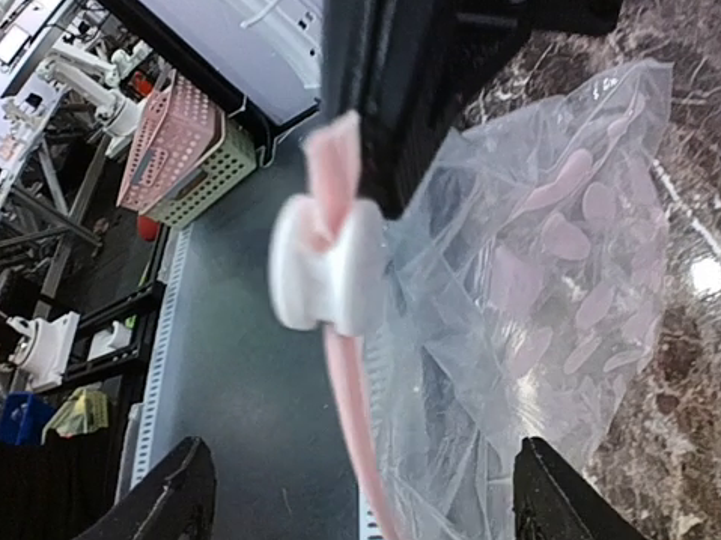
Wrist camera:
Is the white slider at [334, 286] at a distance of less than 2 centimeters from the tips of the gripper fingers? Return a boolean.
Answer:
false
